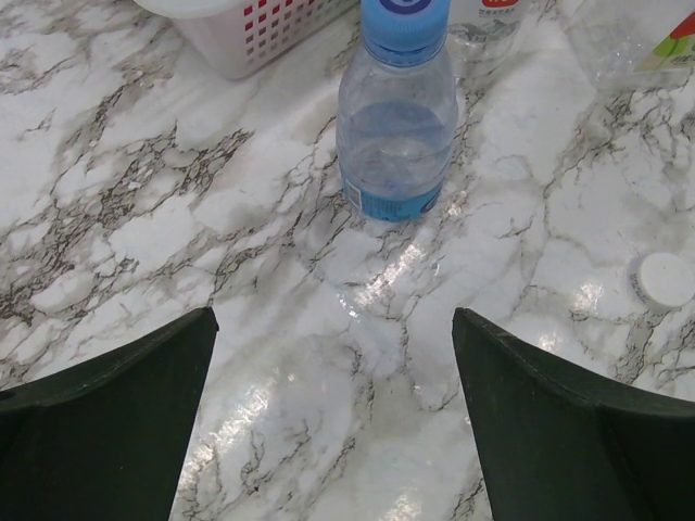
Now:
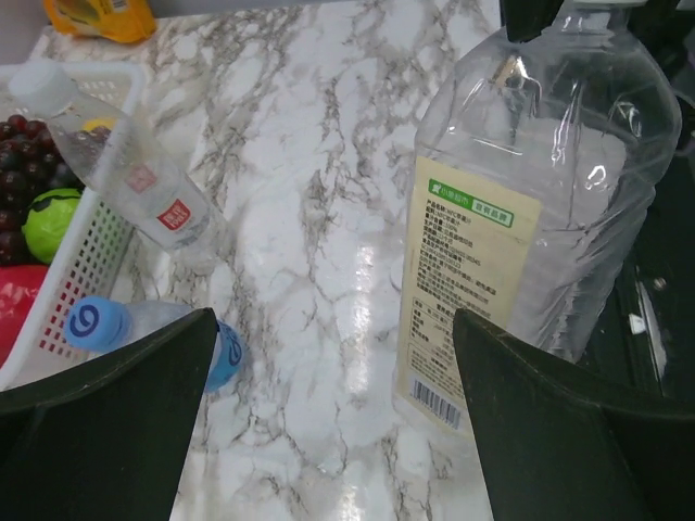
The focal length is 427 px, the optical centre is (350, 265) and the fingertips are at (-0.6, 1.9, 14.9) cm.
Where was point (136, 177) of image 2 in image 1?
out of view
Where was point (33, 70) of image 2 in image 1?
out of view
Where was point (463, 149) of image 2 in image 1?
out of view
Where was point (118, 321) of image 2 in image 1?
[439, 31]
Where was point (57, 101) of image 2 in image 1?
out of view
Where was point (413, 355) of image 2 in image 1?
out of view
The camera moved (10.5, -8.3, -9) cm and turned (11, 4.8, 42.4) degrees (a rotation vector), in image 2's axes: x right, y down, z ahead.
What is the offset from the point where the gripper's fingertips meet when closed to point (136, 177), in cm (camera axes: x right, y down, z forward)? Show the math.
Match in image 1: out of view, so can't triangulate
Depth by eye: about 31.7 cm
Right of the camera: about -16.1 cm
Down from the camera: about -6.6 cm
From the fingertips = (right, down, depth) - fingertips = (-16.1, -6.6, 31.7) - (-0.6, 1.9, 14.9) = (-15.5, -8.5, 16.8) cm
Would closing now pinch that exact spot? no
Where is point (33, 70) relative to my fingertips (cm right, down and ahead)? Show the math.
Match in image 1: out of view, so can't triangulate
Depth by eye: about 25.5 cm
Right of the camera: about -19.2 cm
Down from the camera: about -11.9 cm
From the fingertips = (right, down, depth) - fingertips = (-19.2, -11.9, 25.5) - (-0.6, 1.9, 14.9) = (-18.6, -13.8, 10.6) cm
Would closing now pinch that exact spot? no
